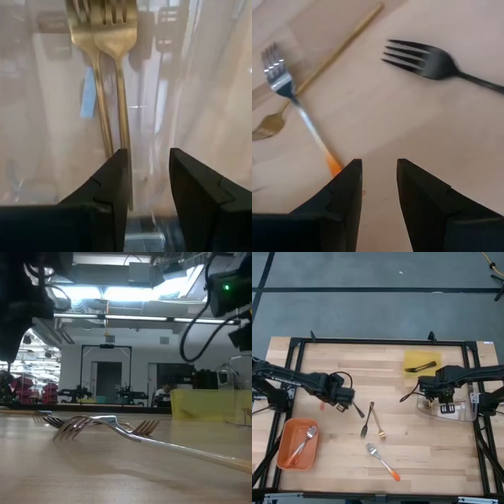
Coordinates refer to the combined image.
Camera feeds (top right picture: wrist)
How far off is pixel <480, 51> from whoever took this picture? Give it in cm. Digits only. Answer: 19.3
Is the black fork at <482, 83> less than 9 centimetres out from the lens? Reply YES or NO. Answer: NO
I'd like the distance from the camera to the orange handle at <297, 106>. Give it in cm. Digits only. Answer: 21.7
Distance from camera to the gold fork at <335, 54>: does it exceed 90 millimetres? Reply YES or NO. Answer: YES
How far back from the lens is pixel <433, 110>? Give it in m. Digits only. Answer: 0.202
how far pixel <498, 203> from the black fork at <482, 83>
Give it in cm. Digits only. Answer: 10.5
